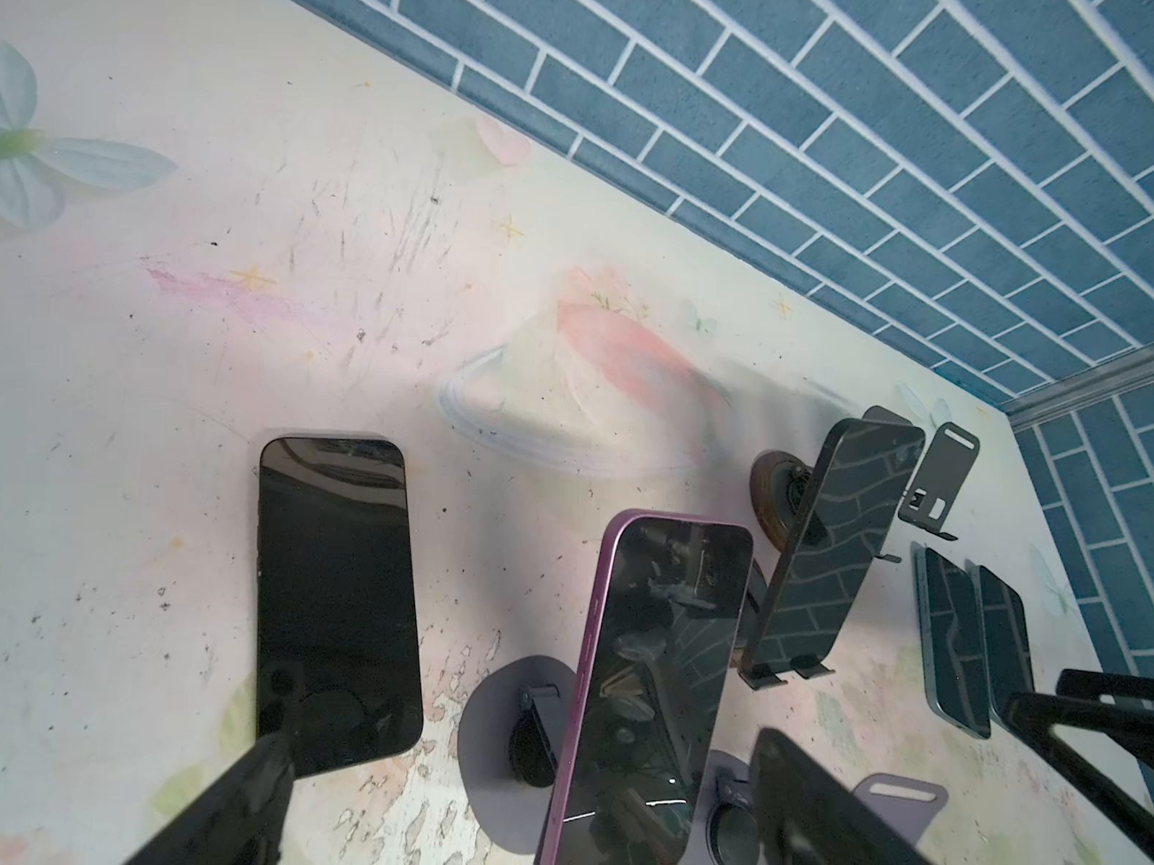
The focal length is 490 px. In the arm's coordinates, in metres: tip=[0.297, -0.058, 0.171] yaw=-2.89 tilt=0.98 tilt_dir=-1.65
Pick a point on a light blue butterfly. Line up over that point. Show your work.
Light blue butterfly: at (3, 141)
Where the gripper would land: (361, 734)
Offset right in the picture ≈ -0.214 m
Offset up in the picture ≈ 0.263 m
Picture right, in the arm's axes = (cos(yaw), sin(yaw)) = (cos(-2.89), sin(-2.89)) = (-0.969, -0.249)
Picture up, in the arm's axes = (-sin(yaw), cos(yaw)) = (0.249, -0.969)
Move = offset right × picture right + offset up × picture up = -0.214 × (-0.969, -0.249) + 0.263 × (0.249, -0.969) = (0.273, -0.202) m
Goal = tip + move = (0.297, -0.058) + (0.273, -0.202) = (0.570, -0.260) m
Distance to move = √(0.273² + (-0.202)²) = 0.340 m
Already lined up (within 0.02 m)? 0.340 ≥ 0.02, so no
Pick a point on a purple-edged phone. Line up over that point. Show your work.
Purple-edged phone: at (654, 673)
Where the gripper would land: (361, 734)
Offset right in the picture ≈ 0.086 m
Offset up in the picture ≈ 0.019 m
Picture right, in the arm's axes = (cos(yaw), sin(yaw)) = (cos(-2.89), sin(-2.89)) = (-0.969, -0.249)
Picture up, in the arm's axes = (-sin(yaw), cos(yaw)) = (0.249, -0.969)
Move = offset right × picture right + offset up × picture up = 0.086 × (-0.969, -0.249) + 0.019 × (0.249, -0.969) = (-0.079, -0.040) m
Goal = tip + move = (0.297, -0.058) + (-0.079, -0.040) = (0.218, -0.098) m
Distance to move = √((-0.079)² + (-0.040)²) = 0.089 m
Already lined up (within 0.02 m)? 0.089 ≥ 0.02, so no
